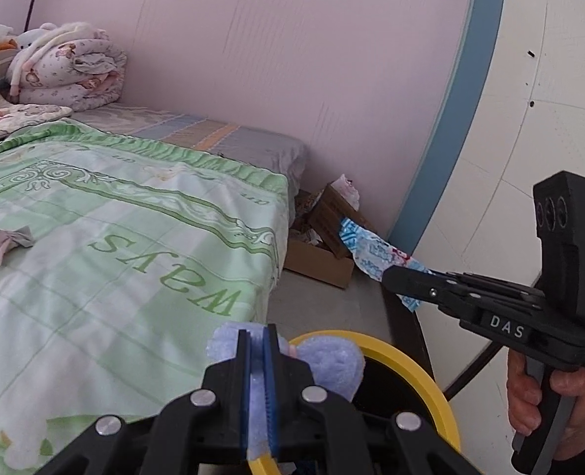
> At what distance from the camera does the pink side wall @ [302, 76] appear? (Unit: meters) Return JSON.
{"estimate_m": 1.45}
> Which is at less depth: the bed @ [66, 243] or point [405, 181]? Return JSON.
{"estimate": "bed @ [66, 243]"}
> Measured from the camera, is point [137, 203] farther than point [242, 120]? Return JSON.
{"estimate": false}
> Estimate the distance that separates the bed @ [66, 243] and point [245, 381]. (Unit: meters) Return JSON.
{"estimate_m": 0.38}
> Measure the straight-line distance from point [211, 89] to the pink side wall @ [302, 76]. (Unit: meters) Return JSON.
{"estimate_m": 0.50}
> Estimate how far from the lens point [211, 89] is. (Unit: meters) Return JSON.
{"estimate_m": 1.51}
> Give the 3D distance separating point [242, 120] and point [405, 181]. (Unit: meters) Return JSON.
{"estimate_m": 0.97}
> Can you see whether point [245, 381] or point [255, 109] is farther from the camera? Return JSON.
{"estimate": "point [255, 109]"}
